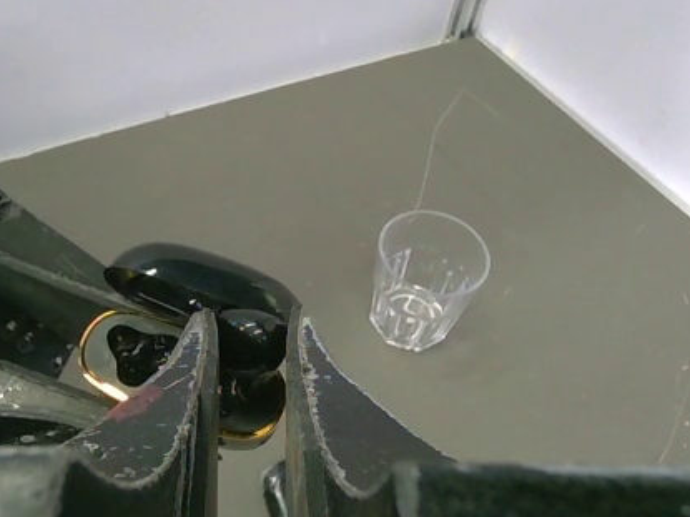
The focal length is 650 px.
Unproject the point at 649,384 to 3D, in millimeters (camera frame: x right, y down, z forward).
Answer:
(246, 103, 559)

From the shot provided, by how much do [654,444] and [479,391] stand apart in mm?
135

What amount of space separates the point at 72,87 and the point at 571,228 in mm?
531

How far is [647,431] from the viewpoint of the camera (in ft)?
1.744

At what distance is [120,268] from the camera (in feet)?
0.515

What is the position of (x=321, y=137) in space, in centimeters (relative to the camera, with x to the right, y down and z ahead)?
(-2.6, -13.1, 70.1)

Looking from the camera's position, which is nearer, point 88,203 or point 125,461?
point 125,461

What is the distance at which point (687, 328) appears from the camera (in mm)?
605

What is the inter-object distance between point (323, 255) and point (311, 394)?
497 mm

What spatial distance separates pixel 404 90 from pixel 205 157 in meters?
0.263

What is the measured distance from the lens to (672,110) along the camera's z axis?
71.7 cm

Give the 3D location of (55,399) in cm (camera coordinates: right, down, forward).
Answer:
(-7.2, 3.5, 15.7)

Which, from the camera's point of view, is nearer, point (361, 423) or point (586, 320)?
point (361, 423)

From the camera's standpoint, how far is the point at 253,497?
448mm

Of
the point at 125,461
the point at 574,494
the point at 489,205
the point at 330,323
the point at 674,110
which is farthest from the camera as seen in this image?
the point at 674,110

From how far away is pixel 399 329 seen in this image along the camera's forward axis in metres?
0.533

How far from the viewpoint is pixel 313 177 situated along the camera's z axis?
65.9 centimetres

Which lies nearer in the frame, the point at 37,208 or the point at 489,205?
the point at 37,208

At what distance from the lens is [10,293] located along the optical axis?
189 mm

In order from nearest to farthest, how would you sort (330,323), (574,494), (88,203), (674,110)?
(574,494) < (330,323) < (88,203) < (674,110)

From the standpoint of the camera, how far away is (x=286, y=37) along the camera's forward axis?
0.769 meters

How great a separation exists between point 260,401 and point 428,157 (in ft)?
1.904

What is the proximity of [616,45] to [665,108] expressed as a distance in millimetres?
90
